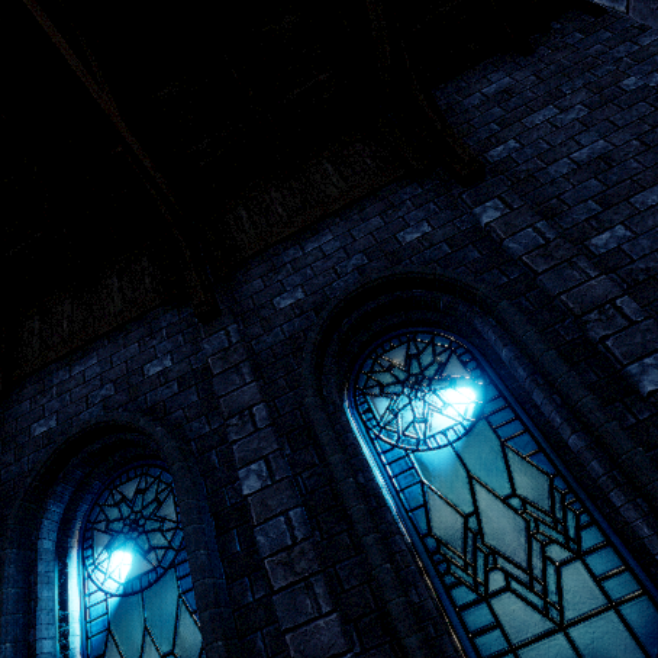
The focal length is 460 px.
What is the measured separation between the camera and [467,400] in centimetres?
418

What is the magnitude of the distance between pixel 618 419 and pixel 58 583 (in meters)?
4.90

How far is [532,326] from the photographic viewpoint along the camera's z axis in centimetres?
366

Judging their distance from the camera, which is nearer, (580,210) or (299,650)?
(299,650)

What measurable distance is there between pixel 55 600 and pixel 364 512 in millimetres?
3068

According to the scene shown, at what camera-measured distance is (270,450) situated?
3.91 m

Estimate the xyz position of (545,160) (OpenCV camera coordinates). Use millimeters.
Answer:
(2125, -1681, 4802)

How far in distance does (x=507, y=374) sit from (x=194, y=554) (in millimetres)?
2904

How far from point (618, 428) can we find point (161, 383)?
387 centimetres

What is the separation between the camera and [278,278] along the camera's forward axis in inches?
195

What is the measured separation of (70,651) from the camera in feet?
12.6

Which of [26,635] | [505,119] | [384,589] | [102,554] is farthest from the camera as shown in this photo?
[505,119]

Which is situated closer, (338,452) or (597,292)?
(338,452)

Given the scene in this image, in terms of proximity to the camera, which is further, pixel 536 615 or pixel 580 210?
pixel 580 210

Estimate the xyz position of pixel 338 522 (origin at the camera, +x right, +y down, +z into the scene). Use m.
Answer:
(0.05, 1.46, 3.56)

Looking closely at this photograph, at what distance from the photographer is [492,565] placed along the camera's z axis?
353 centimetres

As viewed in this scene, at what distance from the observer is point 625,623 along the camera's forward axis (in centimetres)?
320

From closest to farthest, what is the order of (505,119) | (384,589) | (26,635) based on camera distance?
(384,589) → (26,635) → (505,119)

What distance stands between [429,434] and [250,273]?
2.52 meters

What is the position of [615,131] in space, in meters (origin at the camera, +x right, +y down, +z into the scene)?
(2.75, -1.93, 4.75)

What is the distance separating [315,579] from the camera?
10.9 ft

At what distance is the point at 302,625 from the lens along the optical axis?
321 centimetres

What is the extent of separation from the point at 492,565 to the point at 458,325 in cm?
198
